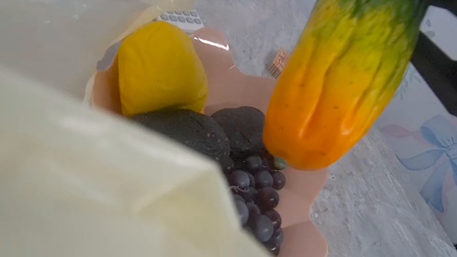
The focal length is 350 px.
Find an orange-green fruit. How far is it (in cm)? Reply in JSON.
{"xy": [344, 72], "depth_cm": 13.2}
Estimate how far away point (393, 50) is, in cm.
13.8
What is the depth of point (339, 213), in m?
0.474
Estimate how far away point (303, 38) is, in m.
0.142
